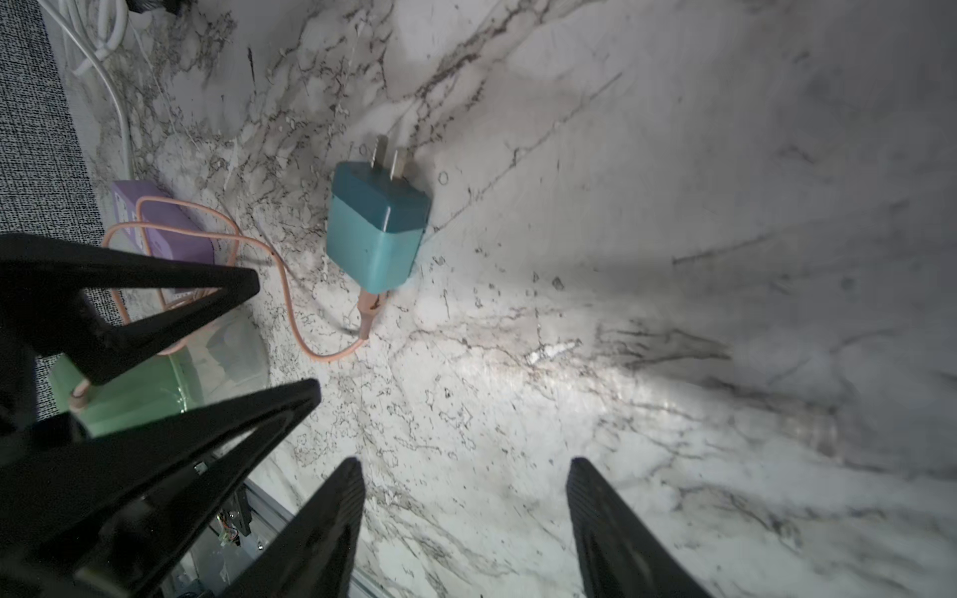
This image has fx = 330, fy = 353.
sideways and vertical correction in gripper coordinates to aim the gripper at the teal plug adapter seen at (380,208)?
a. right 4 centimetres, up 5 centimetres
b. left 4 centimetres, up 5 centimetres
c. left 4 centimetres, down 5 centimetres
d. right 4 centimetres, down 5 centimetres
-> b.
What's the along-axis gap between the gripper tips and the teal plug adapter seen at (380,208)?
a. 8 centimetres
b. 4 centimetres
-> a.
